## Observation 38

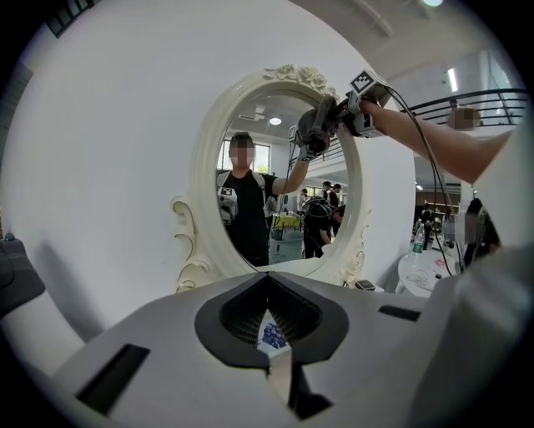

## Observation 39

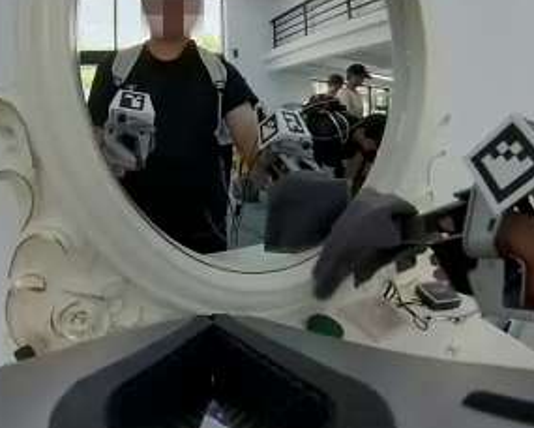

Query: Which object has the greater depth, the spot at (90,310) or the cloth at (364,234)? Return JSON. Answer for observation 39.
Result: {"value": "cloth at (364,234)"}
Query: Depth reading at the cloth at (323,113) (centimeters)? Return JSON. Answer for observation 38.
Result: {"value_cm": 30.4}
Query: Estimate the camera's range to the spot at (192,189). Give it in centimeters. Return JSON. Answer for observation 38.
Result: {"value_cm": 21.0}
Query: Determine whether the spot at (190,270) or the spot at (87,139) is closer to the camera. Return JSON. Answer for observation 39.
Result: {"value": "spot at (87,139)"}
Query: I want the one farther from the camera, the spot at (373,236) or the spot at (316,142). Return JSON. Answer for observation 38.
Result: {"value": "spot at (373,236)"}
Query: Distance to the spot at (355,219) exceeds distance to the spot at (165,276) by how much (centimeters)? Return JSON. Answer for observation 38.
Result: {"value_cm": 17.0}
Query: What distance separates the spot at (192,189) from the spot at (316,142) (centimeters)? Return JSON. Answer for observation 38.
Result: {"value_cm": 37.3}
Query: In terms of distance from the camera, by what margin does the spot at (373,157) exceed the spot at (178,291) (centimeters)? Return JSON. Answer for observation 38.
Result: {"value_cm": 18.5}
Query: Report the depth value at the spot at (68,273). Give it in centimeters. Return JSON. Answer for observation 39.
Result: {"value_cm": 23.1}
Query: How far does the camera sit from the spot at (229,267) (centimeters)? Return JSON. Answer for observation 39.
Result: {"value_cm": 33.8}
